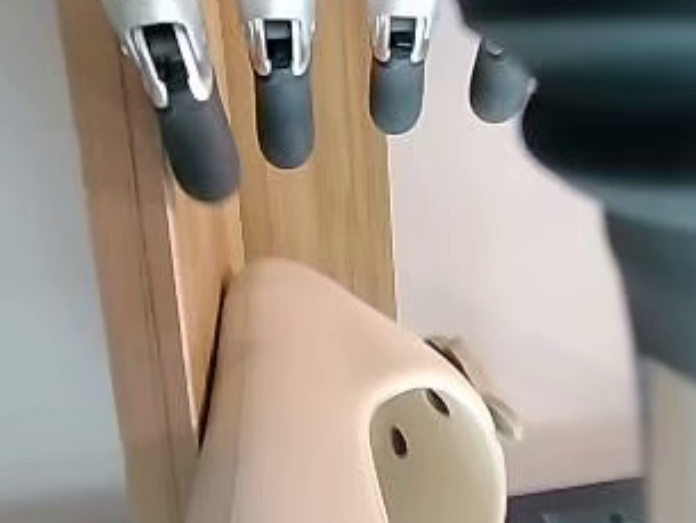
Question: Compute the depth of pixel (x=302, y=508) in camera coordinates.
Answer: Looks like 104 mm.

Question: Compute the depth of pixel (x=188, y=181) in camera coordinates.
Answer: Looks like 124 mm.

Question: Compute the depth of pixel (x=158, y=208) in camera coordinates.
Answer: Looks like 121 mm.

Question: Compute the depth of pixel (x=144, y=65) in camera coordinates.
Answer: Looks like 107 mm.

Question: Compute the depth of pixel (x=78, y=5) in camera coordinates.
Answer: Looks like 110 mm.

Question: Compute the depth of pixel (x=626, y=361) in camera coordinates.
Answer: Looks like 418 mm.

